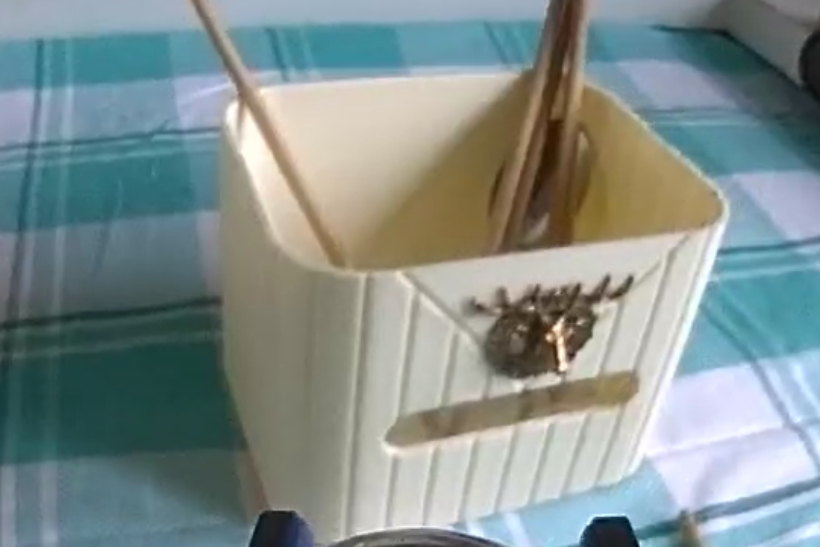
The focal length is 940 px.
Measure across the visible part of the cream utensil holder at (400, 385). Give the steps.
Actual size ≈ 17.7 cm
Edges: (463, 75), (485, 514)
Size in pixels = √((485 - 463)² + (514 - 75)²) = 440 px
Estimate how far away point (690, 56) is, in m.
0.771
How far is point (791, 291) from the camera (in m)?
0.504
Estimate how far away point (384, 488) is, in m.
0.319
